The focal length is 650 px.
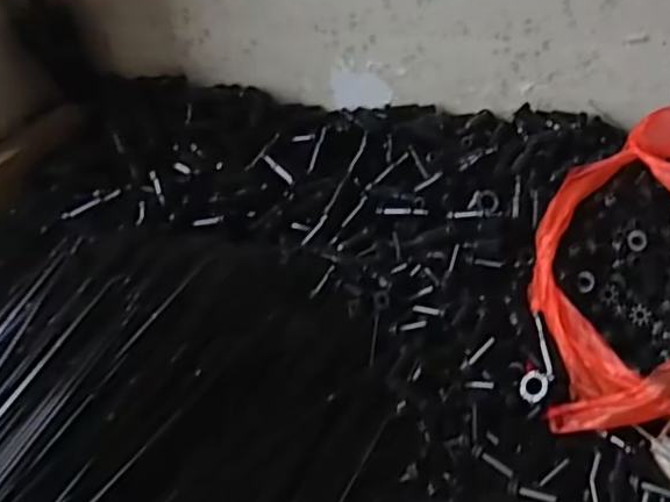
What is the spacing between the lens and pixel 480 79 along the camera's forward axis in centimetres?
81.1

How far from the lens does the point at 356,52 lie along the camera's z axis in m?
0.839

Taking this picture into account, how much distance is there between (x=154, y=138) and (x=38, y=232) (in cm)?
20.0

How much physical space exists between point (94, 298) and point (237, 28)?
42.2cm

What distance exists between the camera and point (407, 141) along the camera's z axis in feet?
2.624

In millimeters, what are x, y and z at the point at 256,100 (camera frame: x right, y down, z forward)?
(-96, -200, 871)

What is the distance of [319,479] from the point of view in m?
0.522

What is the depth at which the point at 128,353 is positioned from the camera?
0.559 m

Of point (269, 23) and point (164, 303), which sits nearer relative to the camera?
point (164, 303)

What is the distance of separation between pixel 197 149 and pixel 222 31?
16.3 centimetres

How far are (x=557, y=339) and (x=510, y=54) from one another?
0.408 m

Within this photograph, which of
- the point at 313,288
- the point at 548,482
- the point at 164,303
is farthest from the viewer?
the point at 313,288

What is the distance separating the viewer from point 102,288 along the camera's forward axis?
611 millimetres

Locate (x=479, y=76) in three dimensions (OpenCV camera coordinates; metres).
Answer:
(0.189, -0.229, 0.808)

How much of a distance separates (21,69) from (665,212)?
0.791m

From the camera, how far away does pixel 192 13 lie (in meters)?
0.867

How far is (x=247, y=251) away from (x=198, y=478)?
26.0 centimetres

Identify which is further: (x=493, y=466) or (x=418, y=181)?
(x=418, y=181)

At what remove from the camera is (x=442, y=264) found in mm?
667

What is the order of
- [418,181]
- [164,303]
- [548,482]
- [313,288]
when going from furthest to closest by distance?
[418,181], [313,288], [164,303], [548,482]

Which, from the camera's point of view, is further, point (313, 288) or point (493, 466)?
point (313, 288)

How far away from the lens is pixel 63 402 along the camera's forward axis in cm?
53.8

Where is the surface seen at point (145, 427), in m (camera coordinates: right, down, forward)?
(-0.130, 0.124, 0.527)
